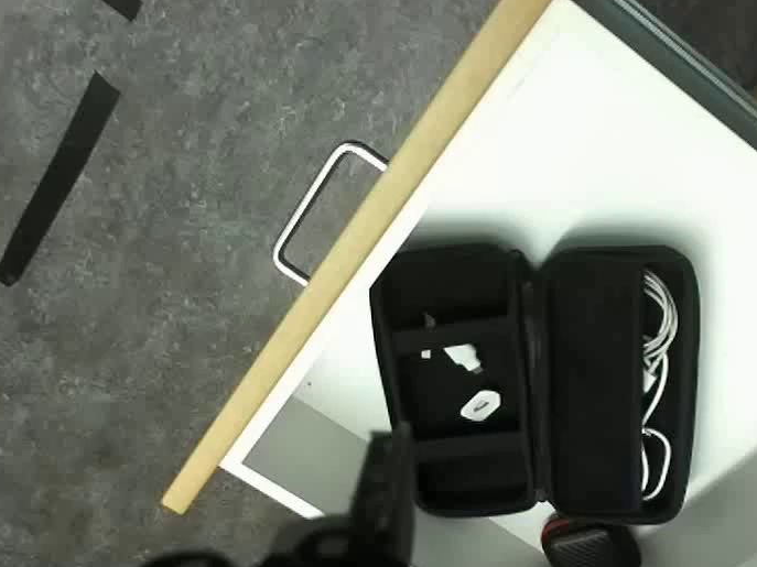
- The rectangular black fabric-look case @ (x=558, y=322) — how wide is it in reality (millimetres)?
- Approximately 223 millimetres.
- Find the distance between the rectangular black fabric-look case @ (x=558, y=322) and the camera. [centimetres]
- Approximately 55 centimetres.
